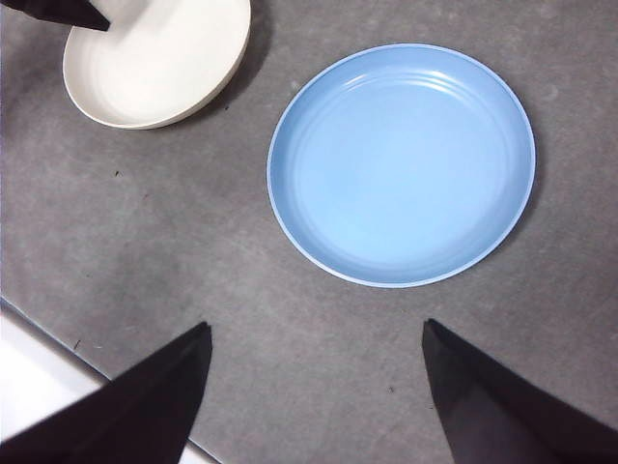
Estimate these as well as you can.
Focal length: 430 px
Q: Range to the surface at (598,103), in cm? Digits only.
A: 33.5
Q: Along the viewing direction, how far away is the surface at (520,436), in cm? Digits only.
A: 7.4
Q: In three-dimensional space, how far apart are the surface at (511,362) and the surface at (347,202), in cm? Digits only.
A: 16.5
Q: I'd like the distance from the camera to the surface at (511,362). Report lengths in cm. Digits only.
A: 29.8
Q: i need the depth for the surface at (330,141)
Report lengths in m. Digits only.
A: 0.368
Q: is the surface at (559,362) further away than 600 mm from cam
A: no
